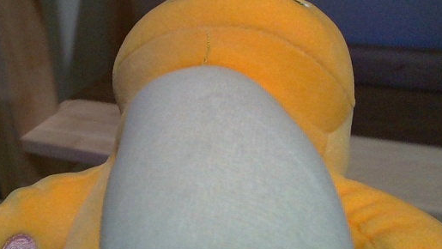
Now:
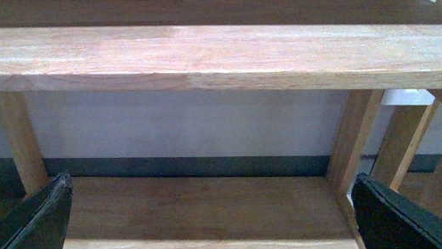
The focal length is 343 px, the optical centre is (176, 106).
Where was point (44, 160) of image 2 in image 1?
hidden
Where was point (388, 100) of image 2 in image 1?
out of view
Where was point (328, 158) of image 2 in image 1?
out of view
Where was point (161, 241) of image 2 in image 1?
out of view
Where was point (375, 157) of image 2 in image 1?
out of view
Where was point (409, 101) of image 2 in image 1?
out of view
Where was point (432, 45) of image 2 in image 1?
out of view
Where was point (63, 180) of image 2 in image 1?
on the gripper
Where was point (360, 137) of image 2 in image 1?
out of view
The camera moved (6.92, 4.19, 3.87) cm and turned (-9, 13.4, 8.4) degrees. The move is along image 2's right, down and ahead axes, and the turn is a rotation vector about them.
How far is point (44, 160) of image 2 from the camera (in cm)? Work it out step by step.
Match in image 1: hidden, so can't triangulate
Depth ≈ 76.8 cm
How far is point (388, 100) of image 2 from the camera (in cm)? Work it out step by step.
Match in image 1: out of view, so can't triangulate
Depth ≈ 57.4 cm
